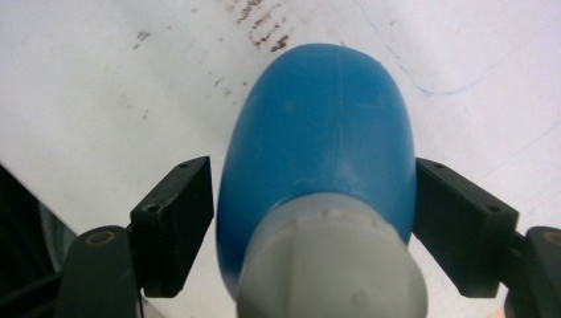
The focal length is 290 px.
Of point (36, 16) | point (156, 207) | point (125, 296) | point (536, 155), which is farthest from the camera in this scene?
point (536, 155)

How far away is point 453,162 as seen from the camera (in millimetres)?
233

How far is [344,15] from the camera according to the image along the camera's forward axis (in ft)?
0.681

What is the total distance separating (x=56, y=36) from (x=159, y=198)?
21.8 cm

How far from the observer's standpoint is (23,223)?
32.6 centimetres

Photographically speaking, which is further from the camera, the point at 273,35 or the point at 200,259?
the point at 200,259

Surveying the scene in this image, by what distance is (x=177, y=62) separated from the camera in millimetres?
216

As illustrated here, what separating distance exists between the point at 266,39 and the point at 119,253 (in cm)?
18.8

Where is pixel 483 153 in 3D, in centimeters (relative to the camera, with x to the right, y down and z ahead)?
(16.6, -0.5, 23.2)

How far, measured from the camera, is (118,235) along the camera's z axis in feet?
0.217

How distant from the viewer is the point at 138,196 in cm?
23.9

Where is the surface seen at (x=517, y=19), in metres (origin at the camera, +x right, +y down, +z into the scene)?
(0.174, -0.102, 0.208)

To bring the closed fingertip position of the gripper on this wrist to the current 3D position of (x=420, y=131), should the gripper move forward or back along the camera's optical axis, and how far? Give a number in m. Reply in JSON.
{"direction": "forward", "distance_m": 0.115}

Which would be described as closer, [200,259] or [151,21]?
[151,21]

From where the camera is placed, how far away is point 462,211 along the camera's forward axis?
0.247ft

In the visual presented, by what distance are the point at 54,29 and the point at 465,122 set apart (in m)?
0.321

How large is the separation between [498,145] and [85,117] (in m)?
0.331

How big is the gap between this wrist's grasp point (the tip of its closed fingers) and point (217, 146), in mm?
132

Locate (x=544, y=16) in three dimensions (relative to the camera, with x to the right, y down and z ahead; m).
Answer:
(0.192, -0.104, 0.208)

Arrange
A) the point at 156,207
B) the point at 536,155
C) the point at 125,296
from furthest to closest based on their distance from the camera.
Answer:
the point at 536,155 > the point at 156,207 > the point at 125,296

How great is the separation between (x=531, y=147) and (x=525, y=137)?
0.011 metres

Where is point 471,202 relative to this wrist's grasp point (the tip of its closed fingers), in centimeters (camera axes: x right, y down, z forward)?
(4.0, 0.3, -4.0)

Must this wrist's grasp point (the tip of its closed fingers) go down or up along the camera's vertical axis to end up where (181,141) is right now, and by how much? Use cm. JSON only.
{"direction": "up", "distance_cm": 2.3}

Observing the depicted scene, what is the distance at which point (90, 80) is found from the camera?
0.718ft

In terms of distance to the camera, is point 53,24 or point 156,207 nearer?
point 156,207

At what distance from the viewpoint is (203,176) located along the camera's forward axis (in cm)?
9.6

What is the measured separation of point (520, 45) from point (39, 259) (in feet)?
1.676
